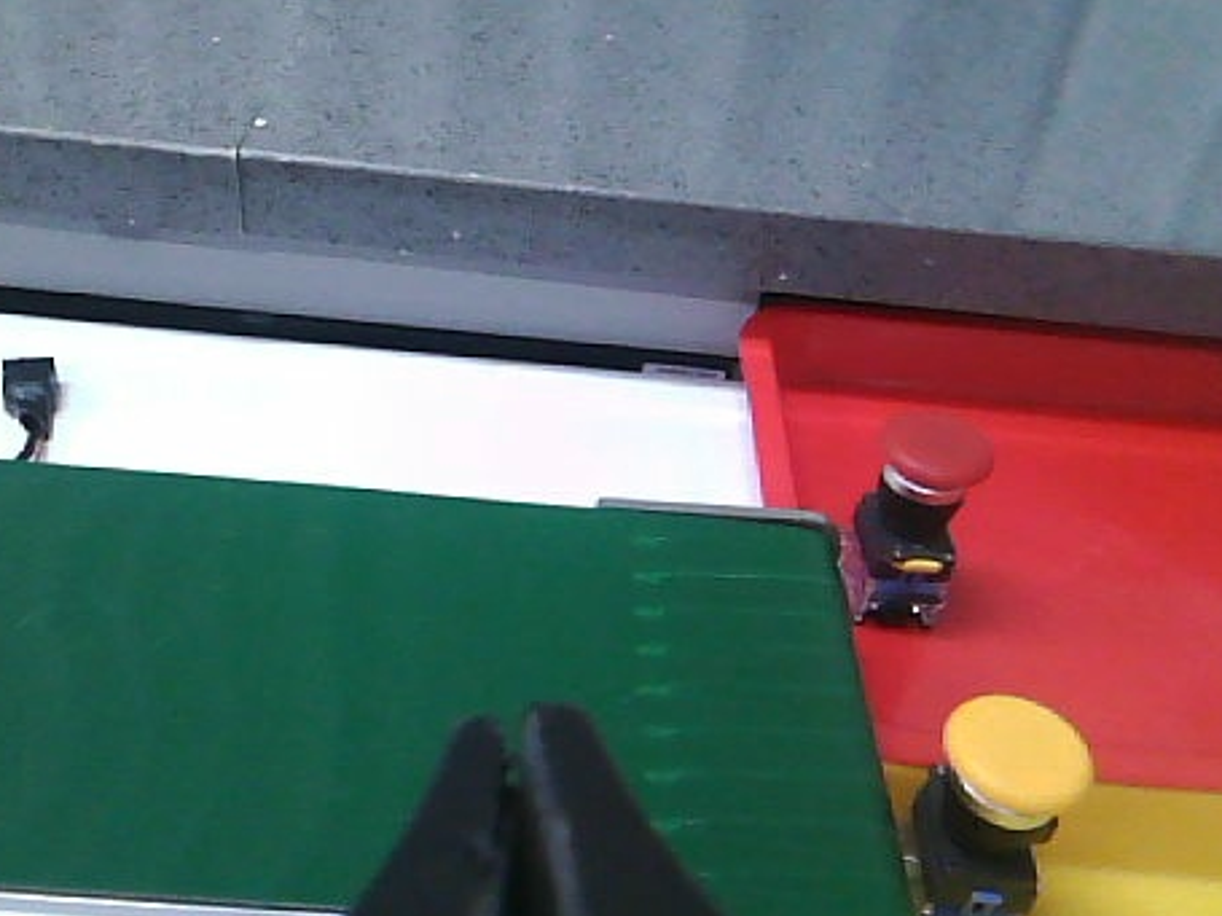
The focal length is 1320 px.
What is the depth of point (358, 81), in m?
0.60
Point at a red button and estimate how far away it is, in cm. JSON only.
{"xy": [941, 452], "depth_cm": 44.7}
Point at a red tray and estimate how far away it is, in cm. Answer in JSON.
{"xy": [1169, 541], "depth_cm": 53.5}
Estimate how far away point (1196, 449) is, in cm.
58.3
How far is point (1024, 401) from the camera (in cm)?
59.1
